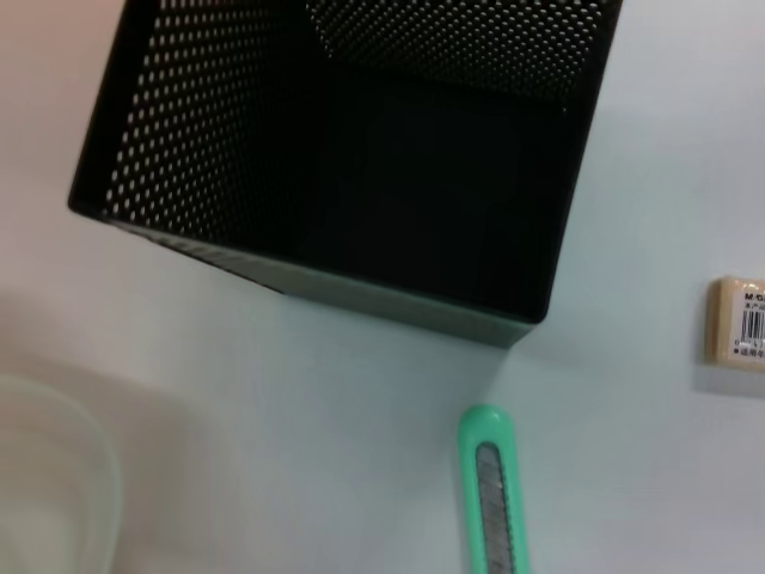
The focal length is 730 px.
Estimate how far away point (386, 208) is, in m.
0.217
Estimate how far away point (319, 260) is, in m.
0.218
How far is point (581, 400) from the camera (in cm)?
20.4
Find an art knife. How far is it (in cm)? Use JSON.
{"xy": [495, 498], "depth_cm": 20.1}
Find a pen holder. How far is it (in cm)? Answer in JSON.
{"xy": [346, 156], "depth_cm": 22.0}
